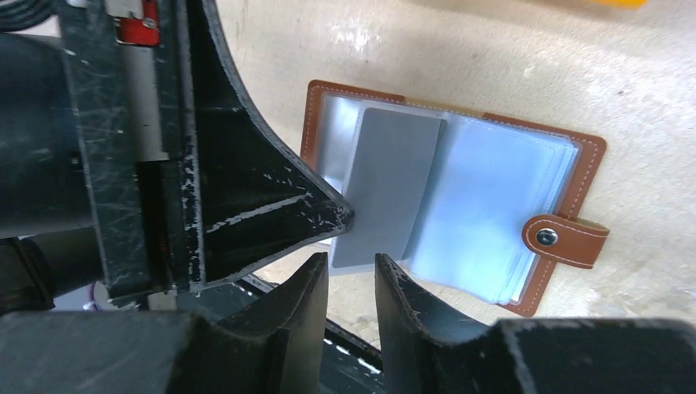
the depth at the spot at pixel (25, 114) (m)? -> Roughly 0.082 m.
How far from the camera would you say the spot at pixel (177, 90) is (m)? -> Looks like 0.091 m.
Give me the range from the camera to the spot at pixel (560, 188). (Unit: m) -> 0.172 m, roughly.
Straight-line distance, the spot at pixel (533, 100) to the spot at pixel (25, 114) (m)? -> I'd say 0.194 m.
How far into the scene is the spot at pixel (172, 99), counting from the camera (m)? -> The depth is 0.090 m.
The spot at pixel (371, 305) is how far from the camera (m)? -> It's about 0.254 m away.
How far back from the spot at pixel (99, 229) is the spot at pixel (533, 100) along the optical axis (m)? -> Roughly 0.087 m.
